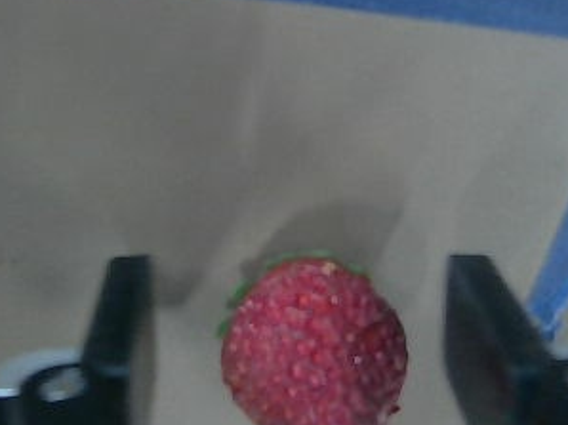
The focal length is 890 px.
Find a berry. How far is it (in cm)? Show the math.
Position in the image: (317, 344)
Opposite edges: (233, 313), (396, 399)
Apparent span = √((396 − 233)² + (399 − 313)²) = 184 px
Actual span ≈ 2.9 cm
Depth = focal length × actual span ÷ apparent span = 890 × 2.9 ÷ 184 = 14.0 cm
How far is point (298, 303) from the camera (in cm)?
14.2
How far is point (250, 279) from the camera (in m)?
0.158
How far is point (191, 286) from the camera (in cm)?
15.8
